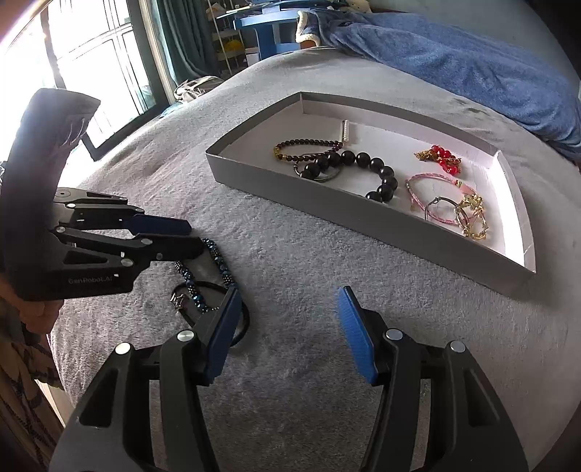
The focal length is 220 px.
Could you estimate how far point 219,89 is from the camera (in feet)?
1.40

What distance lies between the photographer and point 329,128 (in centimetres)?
25.6

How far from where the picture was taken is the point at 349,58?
0.64m

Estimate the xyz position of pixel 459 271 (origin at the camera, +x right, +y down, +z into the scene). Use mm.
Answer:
(123, 23, 125)

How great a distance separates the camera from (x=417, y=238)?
0.13 meters

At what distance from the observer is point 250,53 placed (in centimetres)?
142.3

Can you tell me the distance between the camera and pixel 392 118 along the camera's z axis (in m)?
0.23

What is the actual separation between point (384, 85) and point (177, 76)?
172.3cm

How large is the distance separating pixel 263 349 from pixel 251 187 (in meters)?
0.13

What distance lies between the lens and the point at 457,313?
0.11 metres

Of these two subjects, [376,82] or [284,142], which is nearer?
[284,142]

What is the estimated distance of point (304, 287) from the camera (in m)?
0.14

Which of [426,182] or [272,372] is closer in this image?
[272,372]

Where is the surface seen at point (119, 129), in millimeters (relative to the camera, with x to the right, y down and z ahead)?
(-1436, -931, 1325)

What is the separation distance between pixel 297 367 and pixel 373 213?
4.05 inches

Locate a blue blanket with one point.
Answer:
[472,55]

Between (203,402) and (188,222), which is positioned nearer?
(203,402)

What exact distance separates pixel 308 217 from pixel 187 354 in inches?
5.21
